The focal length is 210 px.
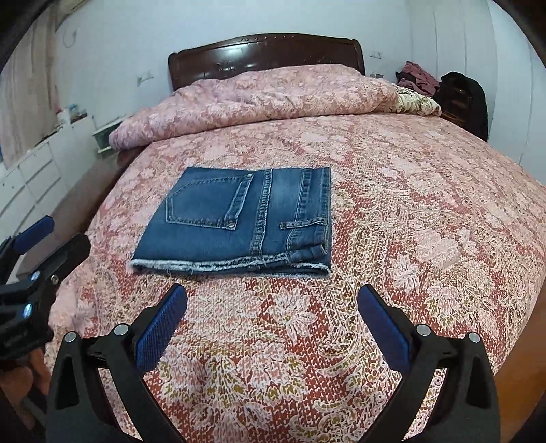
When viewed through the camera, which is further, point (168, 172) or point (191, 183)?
point (168, 172)

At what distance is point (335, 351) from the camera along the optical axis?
0.165 m

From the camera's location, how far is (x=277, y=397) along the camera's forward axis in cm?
12.7

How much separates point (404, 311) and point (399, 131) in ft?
2.414

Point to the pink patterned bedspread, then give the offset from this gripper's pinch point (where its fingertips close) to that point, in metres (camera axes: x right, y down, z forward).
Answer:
(410, 211), offset (0.227, -0.064, 0.169)

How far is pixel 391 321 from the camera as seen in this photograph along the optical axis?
0.074 m

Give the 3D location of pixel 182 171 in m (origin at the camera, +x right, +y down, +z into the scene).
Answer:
(-0.238, -0.148, 0.504)

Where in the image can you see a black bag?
(461, 99)

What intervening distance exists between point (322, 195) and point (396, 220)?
0.407 ft

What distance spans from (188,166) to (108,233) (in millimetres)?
284

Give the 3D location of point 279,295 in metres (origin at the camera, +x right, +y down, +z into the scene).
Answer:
(0.007, 0.073, 0.221)

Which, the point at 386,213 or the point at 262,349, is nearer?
the point at 262,349

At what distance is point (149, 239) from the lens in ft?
0.881

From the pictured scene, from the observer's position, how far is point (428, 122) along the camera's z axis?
797mm

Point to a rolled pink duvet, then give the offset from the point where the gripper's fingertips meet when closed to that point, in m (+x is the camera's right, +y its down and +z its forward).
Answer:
[259,99], offset (-0.057, -0.580, 0.638)

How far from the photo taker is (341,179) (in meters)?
0.380

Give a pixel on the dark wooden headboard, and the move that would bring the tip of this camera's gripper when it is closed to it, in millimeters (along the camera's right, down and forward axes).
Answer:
[266,51], offset (-57, -1576, 1223)

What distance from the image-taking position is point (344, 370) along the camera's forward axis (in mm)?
146

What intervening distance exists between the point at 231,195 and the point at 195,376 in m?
0.259

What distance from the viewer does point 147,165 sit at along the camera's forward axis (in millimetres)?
566

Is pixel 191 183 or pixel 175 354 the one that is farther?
pixel 191 183
